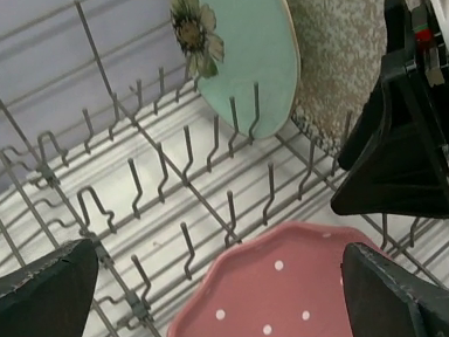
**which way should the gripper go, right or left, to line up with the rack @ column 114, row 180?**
left

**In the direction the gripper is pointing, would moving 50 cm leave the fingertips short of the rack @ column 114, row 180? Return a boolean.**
false

